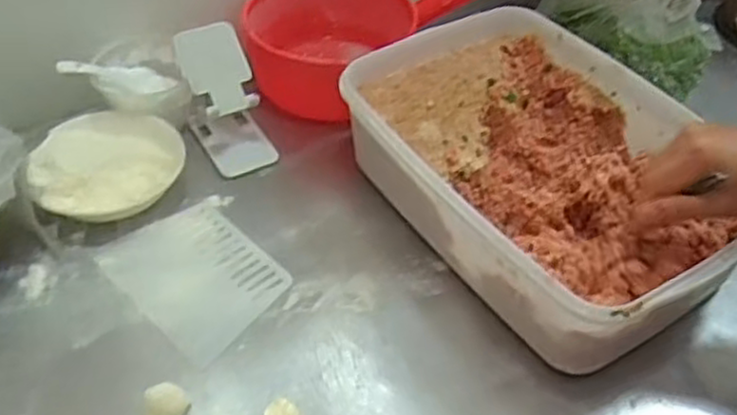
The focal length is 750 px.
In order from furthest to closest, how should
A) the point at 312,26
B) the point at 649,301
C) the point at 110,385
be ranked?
the point at 312,26
the point at 110,385
the point at 649,301

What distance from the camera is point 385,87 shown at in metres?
0.76

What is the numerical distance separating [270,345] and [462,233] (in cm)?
18.7

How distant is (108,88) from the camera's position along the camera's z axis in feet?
2.61

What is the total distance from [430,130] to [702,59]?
0.40m

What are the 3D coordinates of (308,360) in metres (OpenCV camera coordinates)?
(-0.050, 0.127, 0.624)

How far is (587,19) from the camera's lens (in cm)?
91.4

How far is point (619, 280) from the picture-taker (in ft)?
1.91

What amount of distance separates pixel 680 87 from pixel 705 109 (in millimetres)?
74

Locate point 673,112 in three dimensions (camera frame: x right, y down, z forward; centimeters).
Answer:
(29.5, -9.2, 71.5)

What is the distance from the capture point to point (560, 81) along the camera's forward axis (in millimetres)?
791

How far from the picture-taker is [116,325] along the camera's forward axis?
64.1cm

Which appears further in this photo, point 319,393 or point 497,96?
point 497,96

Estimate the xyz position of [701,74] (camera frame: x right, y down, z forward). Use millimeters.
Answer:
(408, -163, 903)

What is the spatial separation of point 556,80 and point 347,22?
0.938 ft

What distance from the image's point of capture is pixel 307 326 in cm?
64.8

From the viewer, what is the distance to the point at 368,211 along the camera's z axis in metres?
0.74

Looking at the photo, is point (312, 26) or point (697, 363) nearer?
point (697, 363)

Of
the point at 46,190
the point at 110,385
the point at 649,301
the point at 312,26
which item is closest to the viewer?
the point at 649,301

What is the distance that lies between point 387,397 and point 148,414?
0.18 metres

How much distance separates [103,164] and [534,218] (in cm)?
41.3

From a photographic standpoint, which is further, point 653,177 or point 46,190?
point 46,190

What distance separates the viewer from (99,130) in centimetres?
75.9
